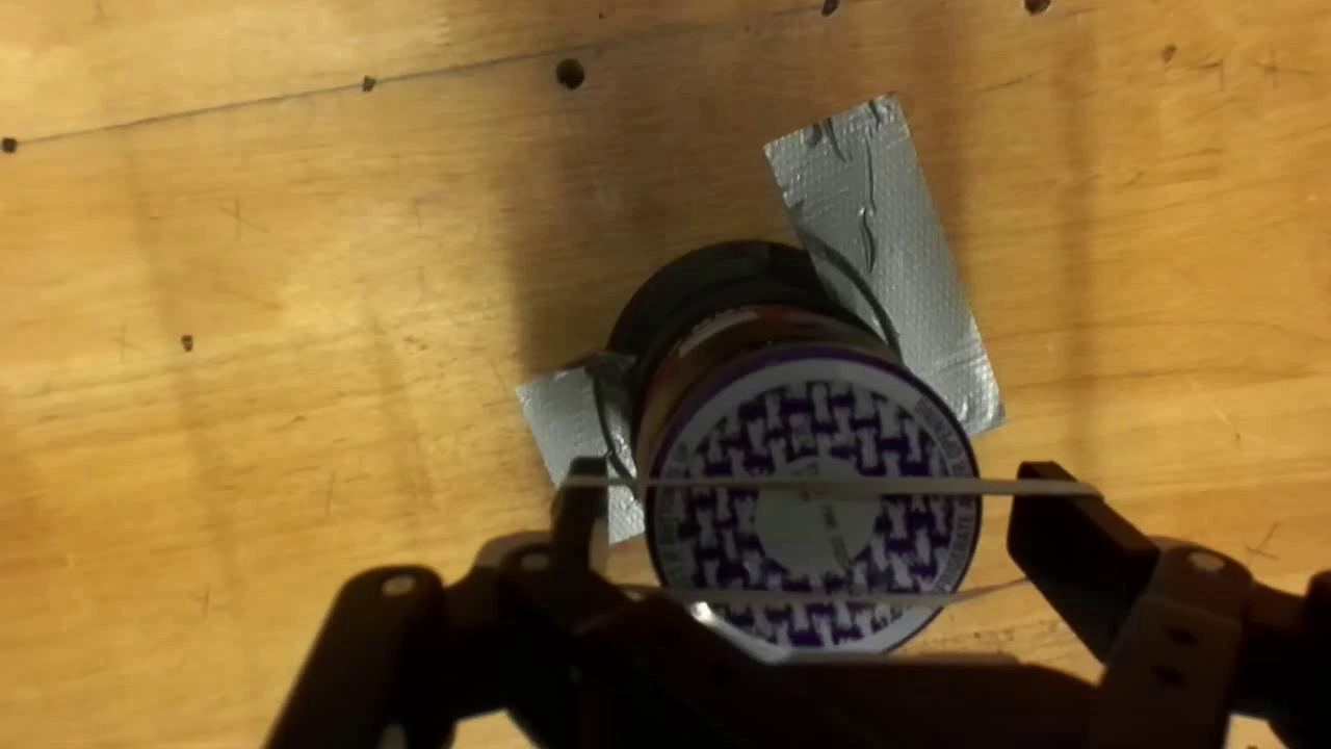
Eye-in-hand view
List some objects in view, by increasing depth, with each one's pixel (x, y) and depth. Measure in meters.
- jar with purple lid: [746, 366], 0.148 m
- black round holder: [704, 283], 0.261 m
- silver duct tape strip: [853, 186], 0.271 m
- silver duct tape strip: [563, 417], 0.284 m

